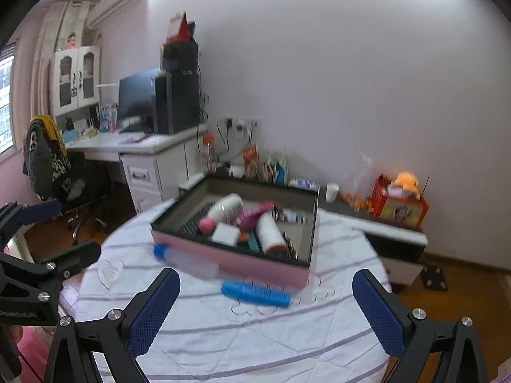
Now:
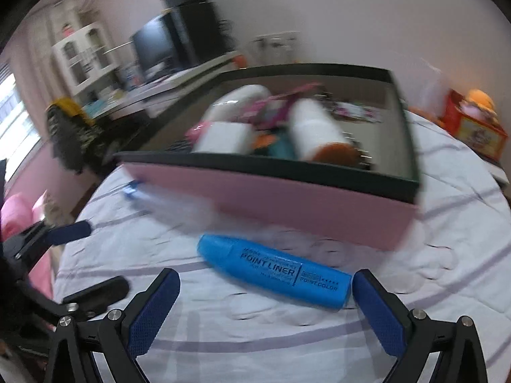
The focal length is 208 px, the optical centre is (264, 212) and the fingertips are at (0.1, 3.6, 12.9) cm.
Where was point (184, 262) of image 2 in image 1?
[206, 292]
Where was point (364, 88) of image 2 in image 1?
[300, 199]
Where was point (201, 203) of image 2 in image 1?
[212, 264]
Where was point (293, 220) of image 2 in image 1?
[259, 274]
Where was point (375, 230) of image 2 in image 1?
[294, 279]
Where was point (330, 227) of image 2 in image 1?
[275, 277]
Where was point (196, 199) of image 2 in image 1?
[208, 261]
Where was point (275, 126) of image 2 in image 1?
[250, 229]
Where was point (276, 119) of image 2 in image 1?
[250, 225]
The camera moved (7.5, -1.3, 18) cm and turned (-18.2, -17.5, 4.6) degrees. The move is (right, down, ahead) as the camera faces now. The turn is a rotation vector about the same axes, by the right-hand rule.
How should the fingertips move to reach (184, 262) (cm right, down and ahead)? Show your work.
In image 1: (206, 292)
Lens distortion: small
With the camera's turn undone = (206, 292) rotated by (18.2, 17.5, -4.6) degrees = (276, 222)
Shift in x = 276 - 184 = 92 px
Pixels from centre = 276 - 264 = 12 px
Depth = (focal length * move right - pixels from centre * move ahead) / shift = (208 * 7.5 - 12 * 18) / 92 = (1560 - 216) / 92 = 1344 / 92 = 14.6 cm
Right of the camera ~ -6.1 cm
Down from the camera ~ 3.8 cm
From the fingertips = (right, down, depth) - fingertips = (-6.1, 3.8, 14.6) - (0.1, 3.6, 12.9) = (-6.2, 0.2, 1.7) cm
Between the fingers? no
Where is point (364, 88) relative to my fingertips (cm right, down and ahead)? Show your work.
In image 1: (300, 199)
Lens distortion: too large to triangulate
Estimated depth ~ 22.6 cm
Right of the camera ~ 13.9 cm
Down from the camera ~ -17.3 cm
From the fingertips = (right, down, depth) - fingertips = (13.9, -17.3, 22.6) - (0.1, 3.6, 12.9) = (13.8, -20.9, 9.7) cm
Between the fingers? no
